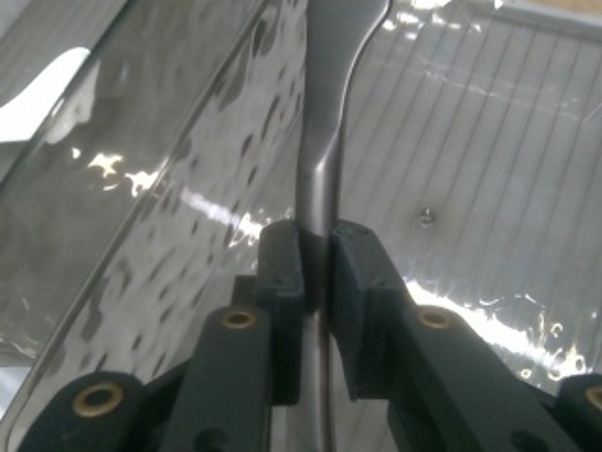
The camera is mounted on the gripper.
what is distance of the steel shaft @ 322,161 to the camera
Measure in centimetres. That's 8.3 cm.
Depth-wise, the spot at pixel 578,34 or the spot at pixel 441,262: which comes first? I'd say the spot at pixel 441,262.
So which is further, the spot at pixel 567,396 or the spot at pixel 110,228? The farther one is the spot at pixel 110,228.
